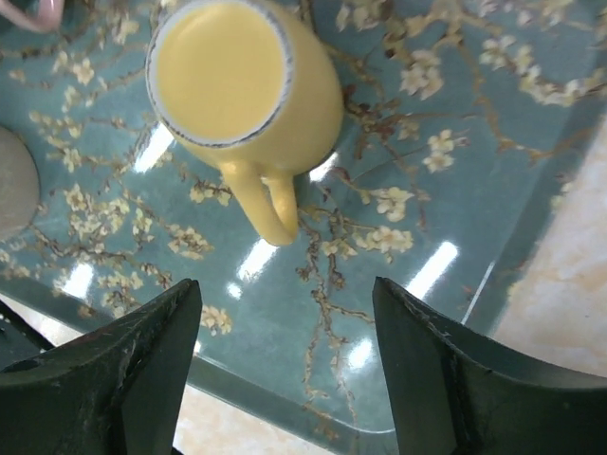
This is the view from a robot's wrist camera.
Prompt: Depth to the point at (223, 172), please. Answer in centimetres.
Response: 16.5 cm

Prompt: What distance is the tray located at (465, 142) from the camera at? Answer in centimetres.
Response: 23.5 cm

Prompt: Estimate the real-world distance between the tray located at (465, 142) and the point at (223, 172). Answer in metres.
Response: 0.145 m

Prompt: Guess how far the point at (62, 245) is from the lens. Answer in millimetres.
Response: 286 mm

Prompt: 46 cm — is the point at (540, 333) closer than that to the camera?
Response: Yep

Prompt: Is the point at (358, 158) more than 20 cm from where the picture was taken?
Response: Yep

